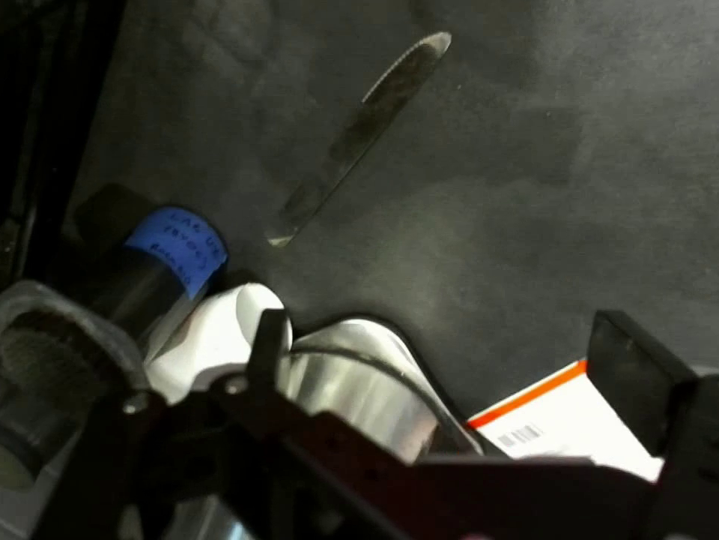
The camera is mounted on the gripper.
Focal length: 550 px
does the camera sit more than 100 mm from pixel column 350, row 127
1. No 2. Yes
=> 2
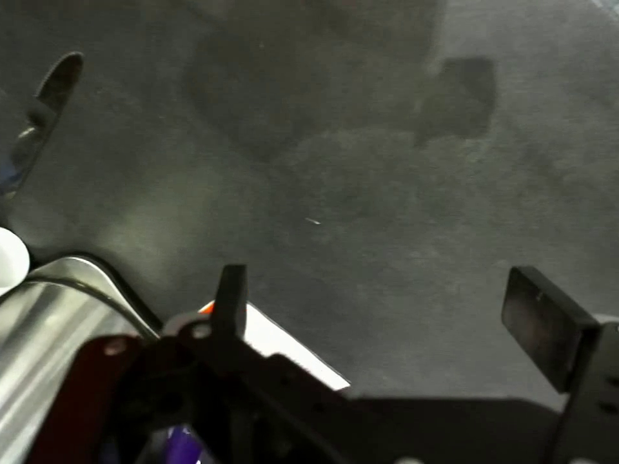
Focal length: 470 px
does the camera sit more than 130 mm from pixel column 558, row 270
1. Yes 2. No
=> 1
